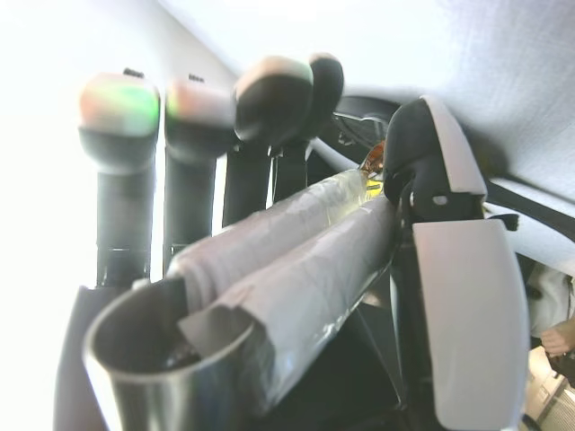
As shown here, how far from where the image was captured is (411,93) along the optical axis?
0.17 m

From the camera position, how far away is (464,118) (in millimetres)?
170

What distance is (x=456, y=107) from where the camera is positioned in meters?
0.16

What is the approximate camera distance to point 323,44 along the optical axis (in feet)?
0.56
